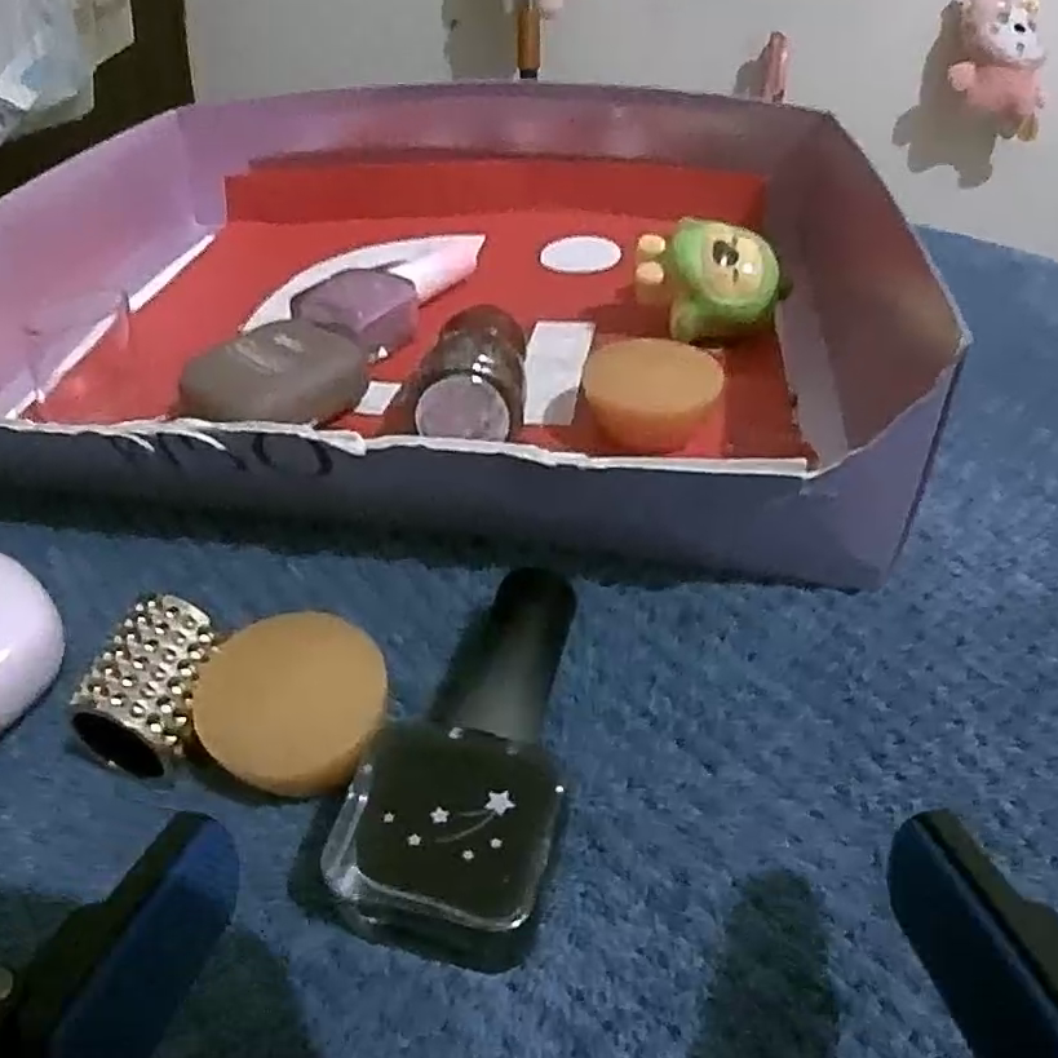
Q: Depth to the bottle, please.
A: roughly 120 mm
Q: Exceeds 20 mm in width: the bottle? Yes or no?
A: yes
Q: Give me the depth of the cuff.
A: roughly 131 mm
